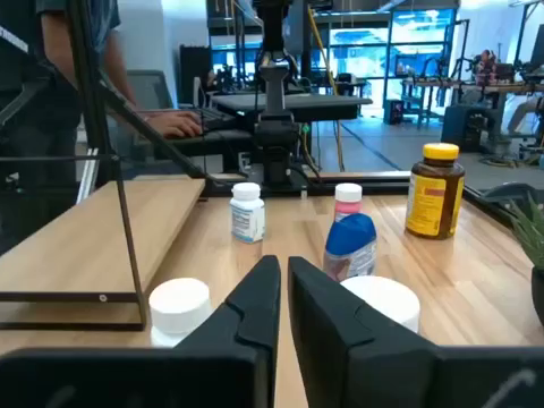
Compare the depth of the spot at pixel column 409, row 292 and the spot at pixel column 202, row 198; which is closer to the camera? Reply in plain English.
The spot at pixel column 409, row 292, it seems.
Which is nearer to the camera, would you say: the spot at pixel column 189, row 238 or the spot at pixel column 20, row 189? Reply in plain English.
The spot at pixel column 189, row 238 is the nearer one.
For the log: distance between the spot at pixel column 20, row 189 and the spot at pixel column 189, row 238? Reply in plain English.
It comes to 0.468 meters.
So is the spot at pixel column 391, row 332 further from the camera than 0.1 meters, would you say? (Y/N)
N
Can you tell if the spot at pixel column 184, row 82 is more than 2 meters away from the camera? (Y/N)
Y
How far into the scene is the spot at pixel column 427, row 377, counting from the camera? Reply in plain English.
That's 0.038 meters.
